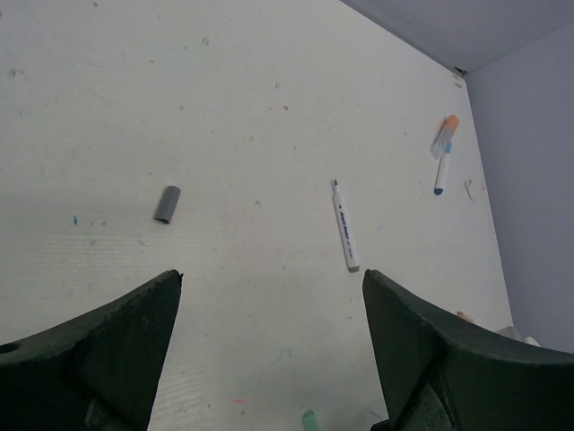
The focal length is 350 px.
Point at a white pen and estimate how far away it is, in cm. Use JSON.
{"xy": [337, 197], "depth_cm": 42.1}
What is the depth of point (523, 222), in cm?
71.4
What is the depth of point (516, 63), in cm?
74.3
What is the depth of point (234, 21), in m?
0.378
